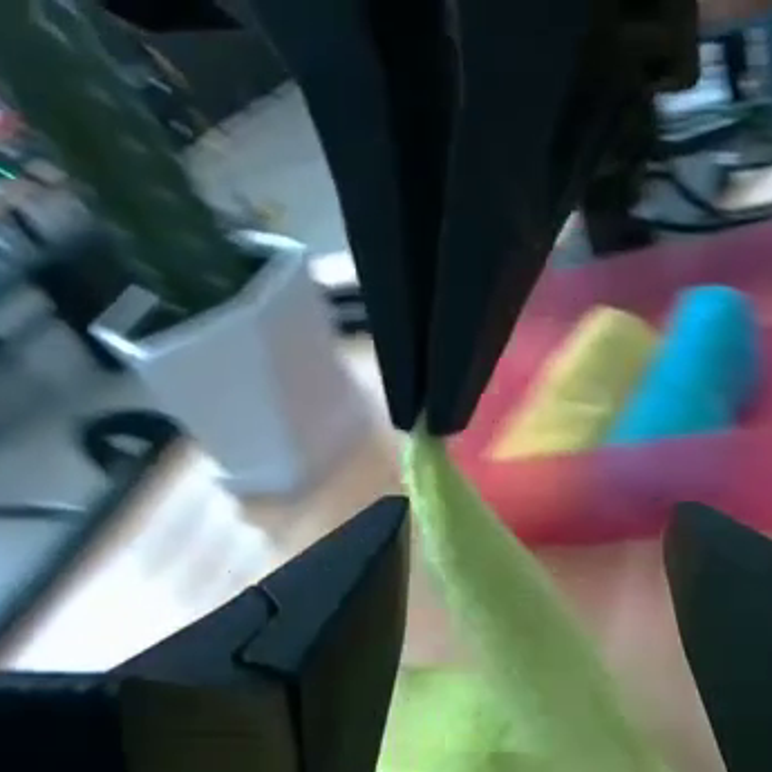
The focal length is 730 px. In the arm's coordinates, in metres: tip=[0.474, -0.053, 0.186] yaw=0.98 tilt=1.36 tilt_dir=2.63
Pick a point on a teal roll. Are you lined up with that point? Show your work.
Teal roll: at (694, 361)
Going straight down, the gripper lands: below the image
Error right in the image: about 0.055 m
Error up in the image: about 0.255 m
Image right, in the arm's axes = (cos(yaw), sin(yaw)) = (cos(0.98), sin(0.98)) = (0.557, 0.830)
Image up, in the arm's axes = (-sin(yaw), cos(yaw)) = (-0.830, 0.557)
Move = error right * image right + error up * image up = 0.055 * (0.557, 0.830) + 0.255 * (-0.830, 0.557) = (-0.181, 0.188) m
Target = tip + move = (0.474, -0.053) + (-0.181, 0.188) = (0.293, 0.135) m
Length of the move = sqrt((-0.181)^2 + 0.188^2) = 0.261 m
Lined up (within 0.02 m)? 0.261 >= 0.02, so no
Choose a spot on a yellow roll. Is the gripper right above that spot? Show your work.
Yellow roll: at (576, 388)
Going straight down, the gripper lands: below the image
Error right in the image: about -0.009 m
Error up in the image: about 0.263 m
Image right, in the arm's axes = (cos(yaw), sin(yaw)) = (cos(0.98), sin(0.98)) = (0.557, 0.830)
Image up, in the arm's axes = (-sin(yaw), cos(yaw)) = (-0.830, 0.557)
Move = error right * image right + error up * image up = -0.009 * (0.557, 0.830) + 0.263 * (-0.830, 0.557) = (-0.223, 0.139) m
Target = tip + move = (0.474, -0.053) + (-0.223, 0.139) = (0.251, 0.086) m
Length of the move = sqrt((-0.223)^2 + 0.139^2) = 0.263 m
Lined up (within 0.02 m)? 0.263 >= 0.02, so no
